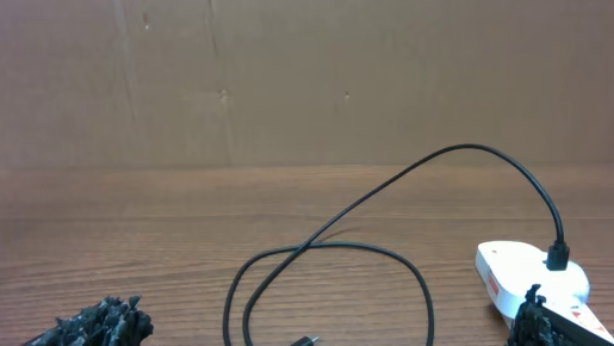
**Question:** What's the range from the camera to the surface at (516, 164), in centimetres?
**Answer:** 31.4 cm from the camera.

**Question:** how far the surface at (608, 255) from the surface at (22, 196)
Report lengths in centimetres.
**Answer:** Best guess: 77.0 cm.

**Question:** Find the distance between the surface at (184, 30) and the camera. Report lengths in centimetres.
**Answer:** Depth: 57.7 cm.

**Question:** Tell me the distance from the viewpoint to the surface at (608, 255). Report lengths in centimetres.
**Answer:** Roughly 38.9 cm from the viewpoint.

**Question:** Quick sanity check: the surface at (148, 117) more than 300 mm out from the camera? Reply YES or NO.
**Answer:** YES

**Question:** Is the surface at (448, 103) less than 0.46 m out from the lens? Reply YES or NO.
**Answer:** NO

